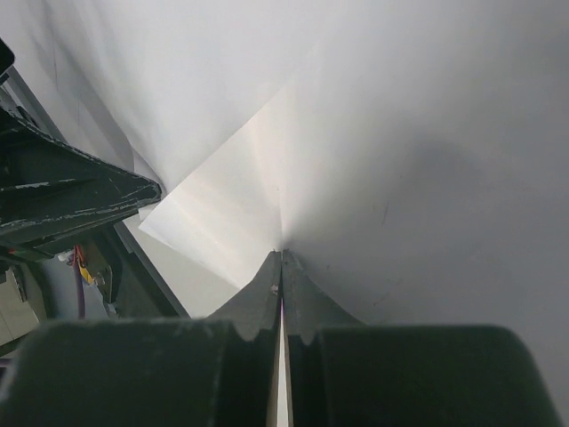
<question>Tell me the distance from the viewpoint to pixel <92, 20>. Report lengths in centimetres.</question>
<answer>Depth: 20.7 cm.</answer>
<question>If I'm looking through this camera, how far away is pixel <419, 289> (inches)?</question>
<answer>I'd say 4.4 in.</answer>
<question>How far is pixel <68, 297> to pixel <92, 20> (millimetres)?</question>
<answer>~423 mm</answer>
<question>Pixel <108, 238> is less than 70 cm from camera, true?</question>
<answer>Yes.</answer>
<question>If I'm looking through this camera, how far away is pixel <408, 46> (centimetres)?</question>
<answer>It's about 9.2 cm away.</answer>
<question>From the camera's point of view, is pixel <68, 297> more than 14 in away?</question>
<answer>Yes.</answer>
